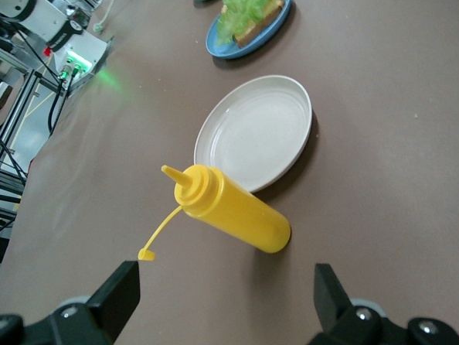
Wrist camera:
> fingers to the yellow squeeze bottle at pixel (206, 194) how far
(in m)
Around 0.081 metres.
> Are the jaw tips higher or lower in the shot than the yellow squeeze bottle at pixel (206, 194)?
Lower.
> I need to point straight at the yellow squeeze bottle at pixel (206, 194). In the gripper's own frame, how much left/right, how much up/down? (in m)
Left by 0.022 metres, up by 0.025 metres.
